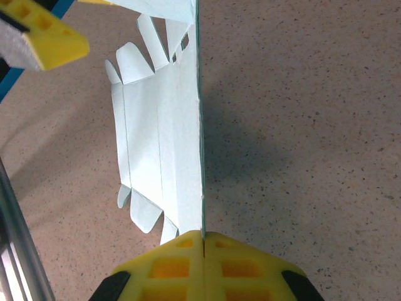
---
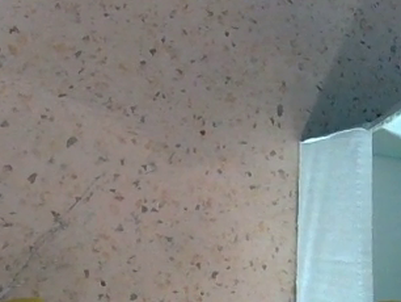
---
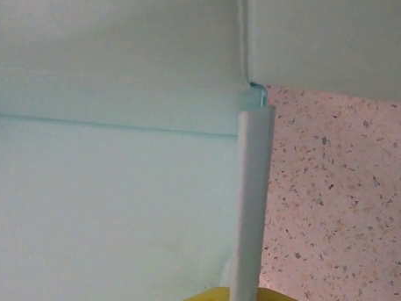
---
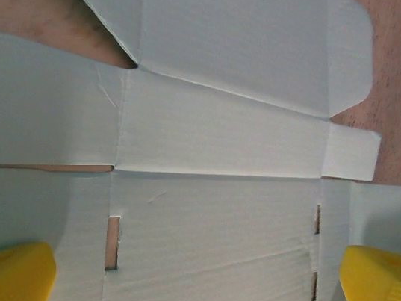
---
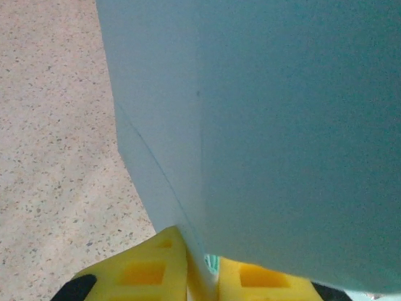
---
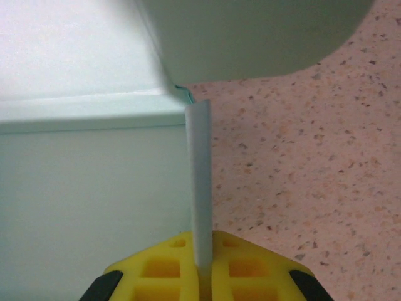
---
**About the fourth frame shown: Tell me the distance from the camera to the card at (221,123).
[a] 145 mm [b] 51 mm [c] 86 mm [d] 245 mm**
[a] 145 mm

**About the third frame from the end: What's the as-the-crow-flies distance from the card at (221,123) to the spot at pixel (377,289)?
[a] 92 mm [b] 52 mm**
[a] 92 mm

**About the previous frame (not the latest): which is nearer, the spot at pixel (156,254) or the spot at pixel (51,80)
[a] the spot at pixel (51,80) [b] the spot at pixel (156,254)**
[b] the spot at pixel (156,254)

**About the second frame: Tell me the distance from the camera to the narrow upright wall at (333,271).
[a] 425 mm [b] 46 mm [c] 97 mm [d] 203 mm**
[d] 203 mm

